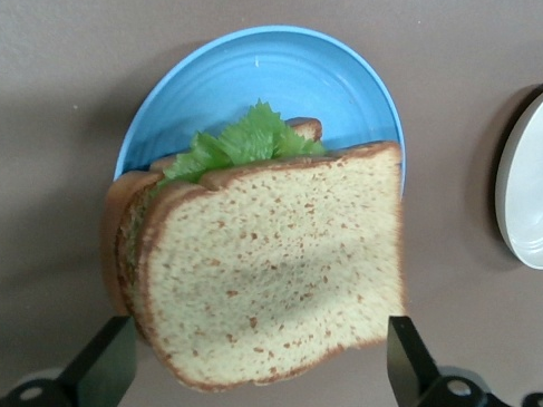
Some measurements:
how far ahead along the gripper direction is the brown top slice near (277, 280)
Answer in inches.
1.8 inches.
